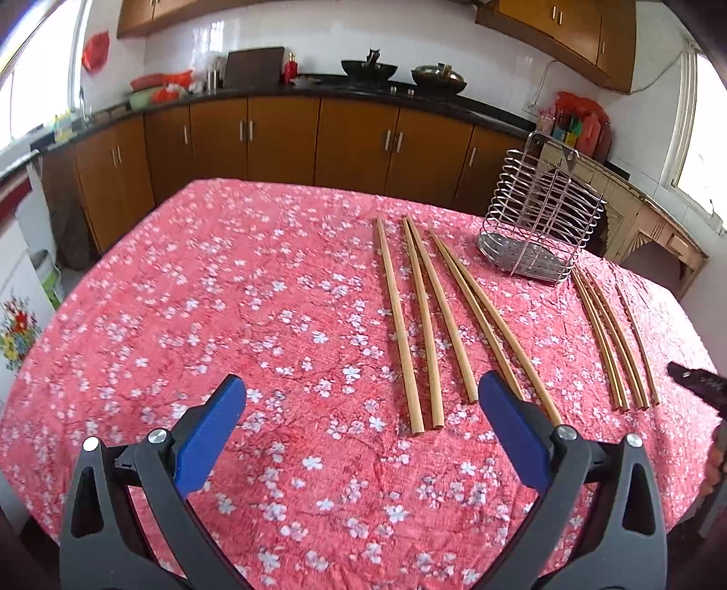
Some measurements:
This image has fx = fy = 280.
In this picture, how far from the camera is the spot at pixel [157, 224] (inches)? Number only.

10.8

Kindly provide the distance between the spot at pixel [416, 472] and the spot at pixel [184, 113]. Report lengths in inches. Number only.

69.0

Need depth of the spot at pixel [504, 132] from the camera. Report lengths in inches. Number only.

43.4

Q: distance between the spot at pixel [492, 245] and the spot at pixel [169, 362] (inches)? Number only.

14.0

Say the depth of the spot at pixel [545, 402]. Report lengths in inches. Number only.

6.7

